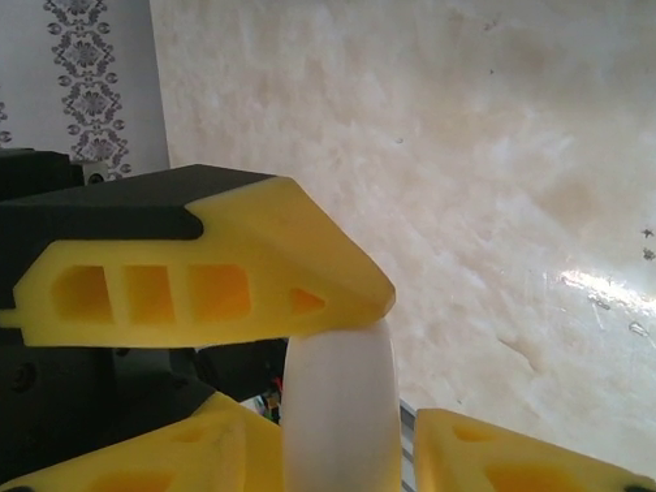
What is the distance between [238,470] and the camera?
91mm

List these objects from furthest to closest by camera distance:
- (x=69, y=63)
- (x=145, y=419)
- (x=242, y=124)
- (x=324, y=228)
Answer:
(x=69, y=63), (x=242, y=124), (x=145, y=419), (x=324, y=228)

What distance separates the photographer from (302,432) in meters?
0.087

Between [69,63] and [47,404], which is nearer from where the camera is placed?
[47,404]

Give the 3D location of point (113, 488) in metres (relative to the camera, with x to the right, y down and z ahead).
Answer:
(-0.030, 0.034, 0.071)

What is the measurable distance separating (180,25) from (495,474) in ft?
1.830

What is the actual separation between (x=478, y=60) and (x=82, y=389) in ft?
0.688

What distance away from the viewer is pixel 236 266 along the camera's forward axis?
86 mm

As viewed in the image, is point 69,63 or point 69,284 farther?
point 69,63

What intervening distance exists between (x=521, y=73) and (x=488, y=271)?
0.097 meters

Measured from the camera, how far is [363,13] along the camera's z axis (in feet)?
0.961

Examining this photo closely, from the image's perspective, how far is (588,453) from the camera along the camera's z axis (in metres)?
0.236

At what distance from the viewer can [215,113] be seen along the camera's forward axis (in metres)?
0.505

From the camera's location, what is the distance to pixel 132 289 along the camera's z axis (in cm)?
8.6

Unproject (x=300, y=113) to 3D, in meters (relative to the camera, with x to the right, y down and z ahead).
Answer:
(-0.021, -0.097, 0.374)

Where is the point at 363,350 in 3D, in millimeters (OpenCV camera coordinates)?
(6, 18, 88)

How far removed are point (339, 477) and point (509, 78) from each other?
0.196 metres

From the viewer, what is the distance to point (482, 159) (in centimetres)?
24.8

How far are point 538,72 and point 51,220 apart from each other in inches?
7.84

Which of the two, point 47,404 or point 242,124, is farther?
point 242,124

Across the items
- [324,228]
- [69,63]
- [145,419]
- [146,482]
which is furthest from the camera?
[69,63]

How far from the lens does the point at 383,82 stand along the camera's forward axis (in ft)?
0.962

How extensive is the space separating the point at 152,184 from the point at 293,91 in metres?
0.292
